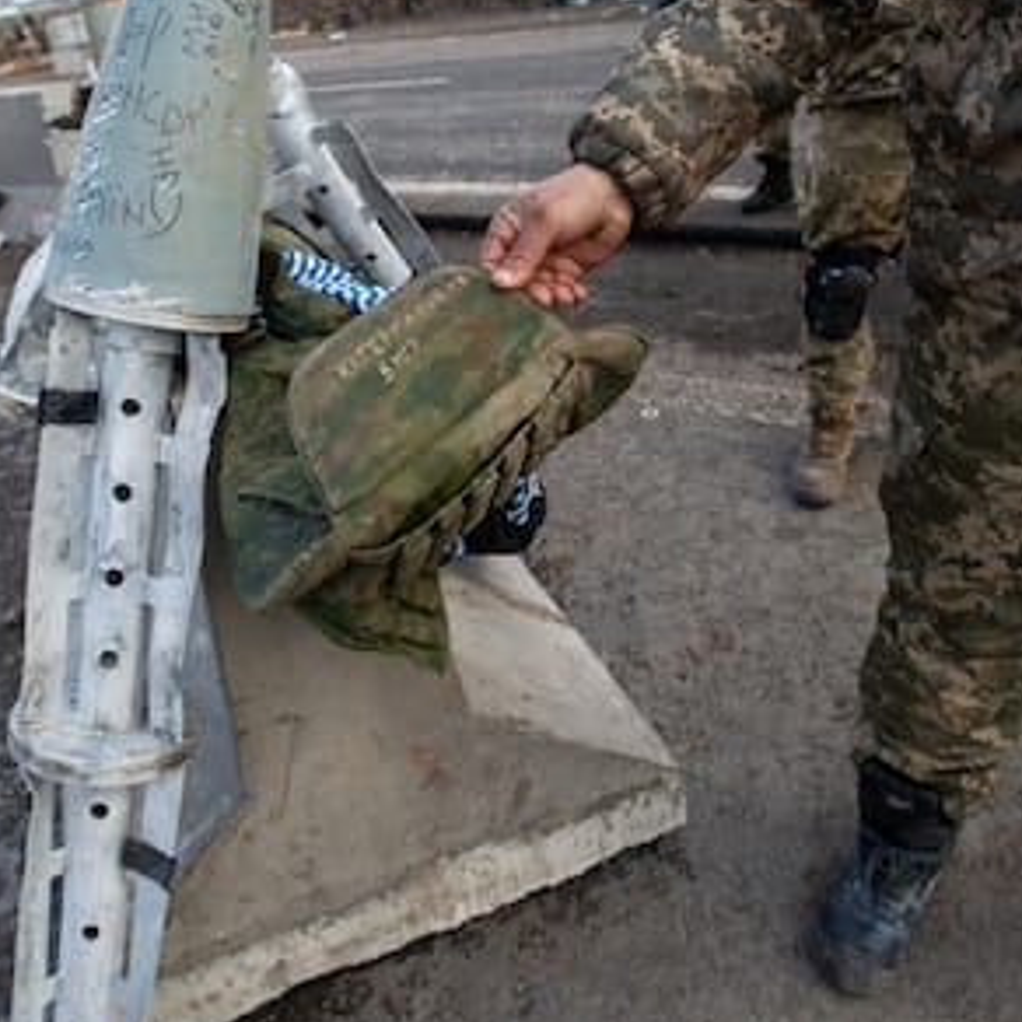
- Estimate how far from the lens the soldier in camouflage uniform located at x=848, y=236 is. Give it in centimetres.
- 266.1 centimetres
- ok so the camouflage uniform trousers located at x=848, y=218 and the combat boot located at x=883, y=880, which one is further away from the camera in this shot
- the camouflage uniform trousers
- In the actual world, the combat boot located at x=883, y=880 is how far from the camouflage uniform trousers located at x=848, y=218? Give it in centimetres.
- 144.9 centimetres
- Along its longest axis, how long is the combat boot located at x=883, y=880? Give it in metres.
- 0.341 metres
